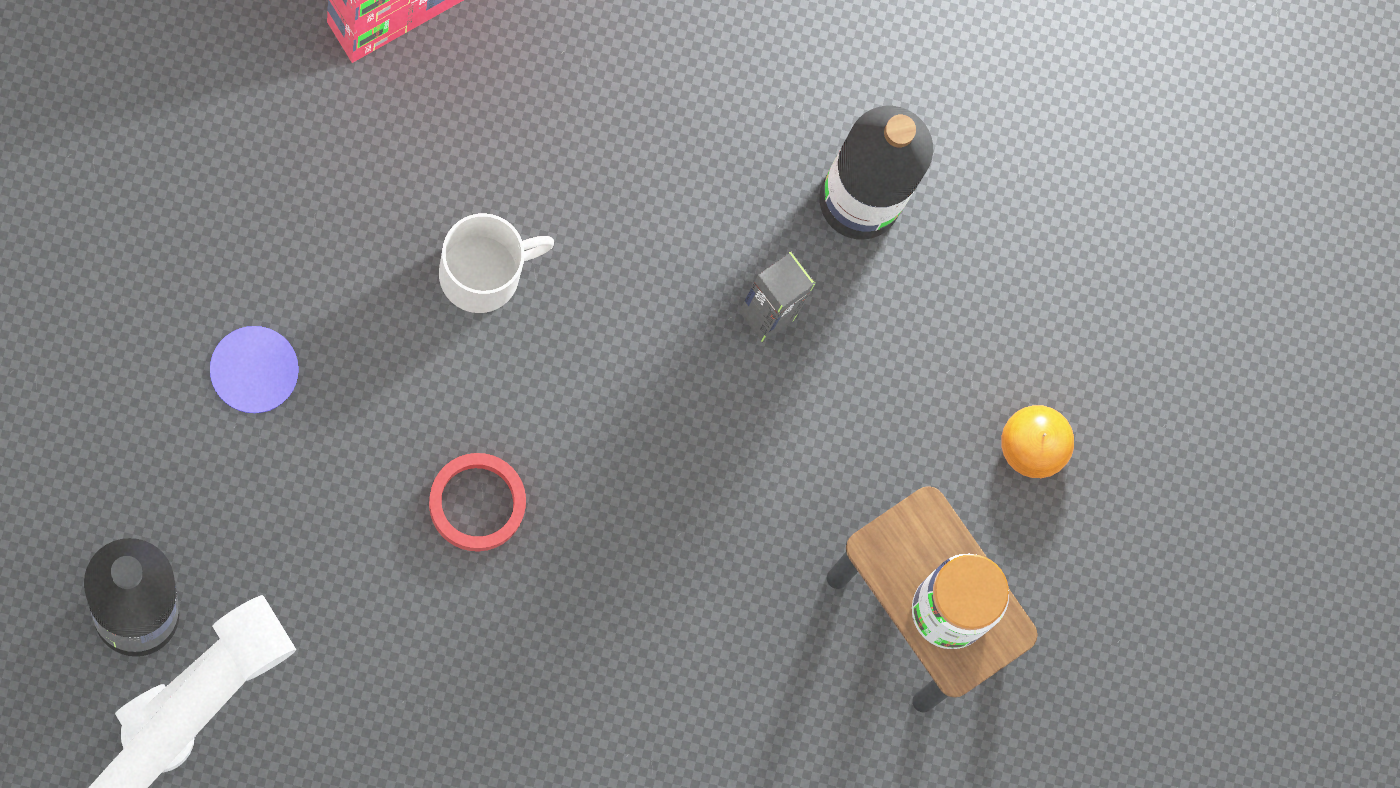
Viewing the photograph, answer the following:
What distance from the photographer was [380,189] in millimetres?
4639

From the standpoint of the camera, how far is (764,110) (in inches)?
184.81

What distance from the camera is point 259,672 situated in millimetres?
4210

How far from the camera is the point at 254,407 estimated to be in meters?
4.58

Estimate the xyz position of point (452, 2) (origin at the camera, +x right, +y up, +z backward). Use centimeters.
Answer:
(-26.2, 41.5, -466.4)

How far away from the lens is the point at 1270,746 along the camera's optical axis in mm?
4621

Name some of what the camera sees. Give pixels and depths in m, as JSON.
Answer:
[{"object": "coaster", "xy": [254, 369], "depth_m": 4.587}, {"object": "box", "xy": [777, 296], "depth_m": 4.466}]

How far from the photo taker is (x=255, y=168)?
4630mm

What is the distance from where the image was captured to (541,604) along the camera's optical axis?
457.5 cm

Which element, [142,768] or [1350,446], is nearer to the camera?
[142,768]

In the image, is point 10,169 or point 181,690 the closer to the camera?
point 181,690

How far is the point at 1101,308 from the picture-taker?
4.69 metres

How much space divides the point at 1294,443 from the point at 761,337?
58.1 centimetres

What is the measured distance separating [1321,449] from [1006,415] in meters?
0.34

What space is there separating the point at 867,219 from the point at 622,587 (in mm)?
461

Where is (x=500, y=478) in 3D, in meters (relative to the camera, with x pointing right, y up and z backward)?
(-0.208, -0.088, -4.595)

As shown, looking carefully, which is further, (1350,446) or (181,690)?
(1350,446)

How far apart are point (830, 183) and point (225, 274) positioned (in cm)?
64.0
